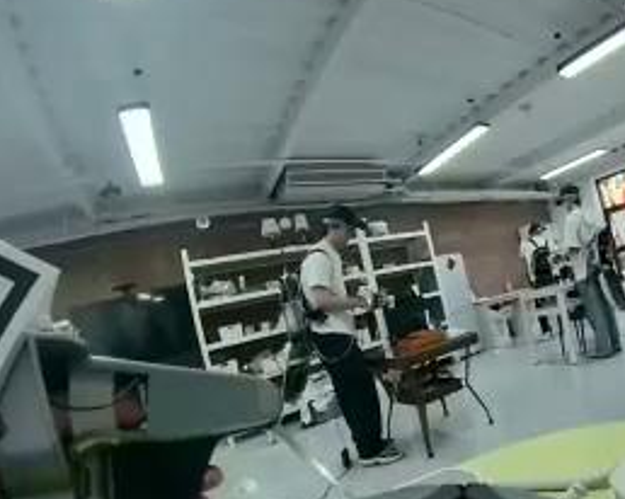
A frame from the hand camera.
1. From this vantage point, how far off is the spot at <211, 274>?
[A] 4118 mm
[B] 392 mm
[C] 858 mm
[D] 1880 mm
[A] 4118 mm
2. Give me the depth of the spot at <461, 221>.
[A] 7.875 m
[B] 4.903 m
[B] 4.903 m
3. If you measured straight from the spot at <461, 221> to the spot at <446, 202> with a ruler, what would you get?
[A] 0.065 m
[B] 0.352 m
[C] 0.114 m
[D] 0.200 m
[B] 0.352 m
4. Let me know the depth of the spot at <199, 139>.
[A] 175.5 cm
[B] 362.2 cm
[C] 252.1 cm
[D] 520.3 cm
[B] 362.2 cm
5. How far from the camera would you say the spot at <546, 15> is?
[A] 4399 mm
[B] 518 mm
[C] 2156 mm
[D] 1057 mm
[C] 2156 mm
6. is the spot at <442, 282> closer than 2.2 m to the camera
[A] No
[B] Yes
[A] No
